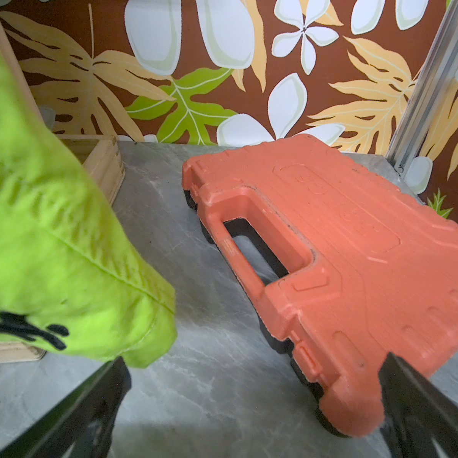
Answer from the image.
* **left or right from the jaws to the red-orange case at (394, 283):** right
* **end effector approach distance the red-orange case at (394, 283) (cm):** 8.2
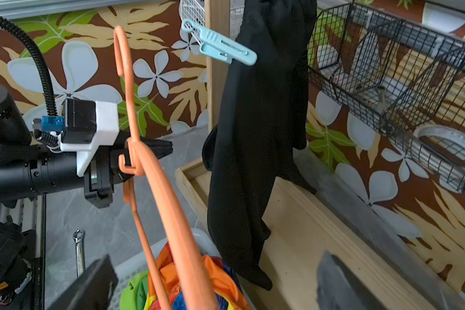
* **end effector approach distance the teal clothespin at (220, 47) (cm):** 19.5
